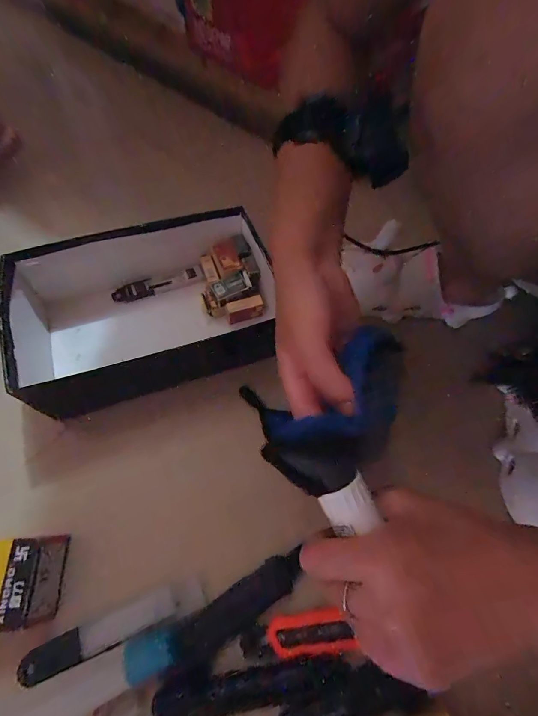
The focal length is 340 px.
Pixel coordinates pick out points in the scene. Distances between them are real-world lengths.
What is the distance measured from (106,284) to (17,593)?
13.56 inches

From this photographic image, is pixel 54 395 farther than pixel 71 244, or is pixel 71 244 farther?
pixel 71 244

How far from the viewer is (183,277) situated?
0.492 metres

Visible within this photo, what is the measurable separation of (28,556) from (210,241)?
400mm

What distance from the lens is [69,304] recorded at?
0.450 m

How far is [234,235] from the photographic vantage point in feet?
1.575

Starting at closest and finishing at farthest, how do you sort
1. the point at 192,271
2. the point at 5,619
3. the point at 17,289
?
the point at 5,619
the point at 17,289
the point at 192,271

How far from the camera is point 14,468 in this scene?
1.552 feet

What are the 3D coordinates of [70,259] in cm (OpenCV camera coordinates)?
(-24.5, -12.1, 41.9)

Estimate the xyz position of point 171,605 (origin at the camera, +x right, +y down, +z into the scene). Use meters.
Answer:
(-0.090, 0.229, 0.315)

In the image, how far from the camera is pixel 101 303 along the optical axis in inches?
18.49

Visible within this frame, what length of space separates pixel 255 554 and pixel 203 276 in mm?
360

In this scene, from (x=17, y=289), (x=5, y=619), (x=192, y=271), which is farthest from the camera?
(x=192, y=271)

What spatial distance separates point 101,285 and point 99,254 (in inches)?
1.72

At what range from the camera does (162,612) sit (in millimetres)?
312

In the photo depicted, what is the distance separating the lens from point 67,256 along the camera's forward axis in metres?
0.415

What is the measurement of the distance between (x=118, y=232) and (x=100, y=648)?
0.430 metres

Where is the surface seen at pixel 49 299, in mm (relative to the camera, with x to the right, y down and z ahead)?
(-280, -75, 434)

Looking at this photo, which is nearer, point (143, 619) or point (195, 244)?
point (143, 619)

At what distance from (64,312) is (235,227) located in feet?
0.836

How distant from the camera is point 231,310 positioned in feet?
1.479

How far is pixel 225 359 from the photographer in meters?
0.369

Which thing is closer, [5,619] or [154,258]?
[5,619]
